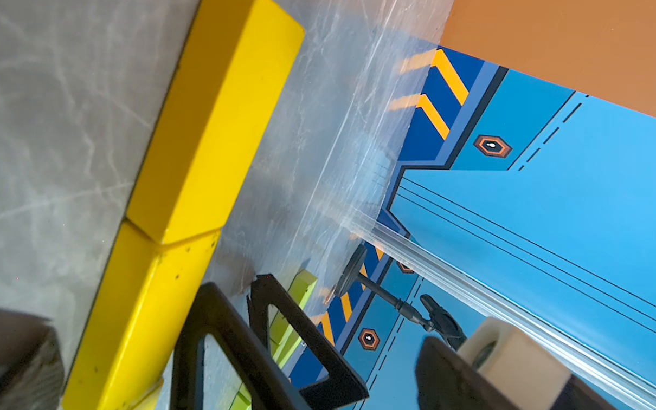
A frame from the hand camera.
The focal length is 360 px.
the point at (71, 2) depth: 0.048m
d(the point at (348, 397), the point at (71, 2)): 0.225m
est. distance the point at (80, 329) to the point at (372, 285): 0.736m
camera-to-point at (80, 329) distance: 0.093m
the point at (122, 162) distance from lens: 0.076m
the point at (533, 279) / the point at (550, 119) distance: 0.399m
